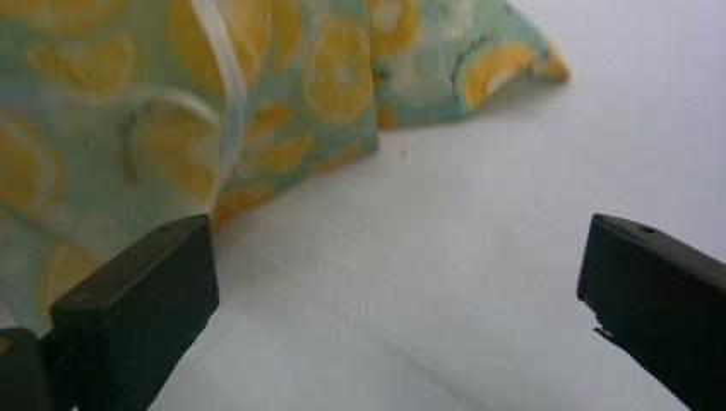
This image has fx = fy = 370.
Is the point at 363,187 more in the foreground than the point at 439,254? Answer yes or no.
No
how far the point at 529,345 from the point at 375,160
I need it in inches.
5 inches
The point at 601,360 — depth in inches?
6 inches
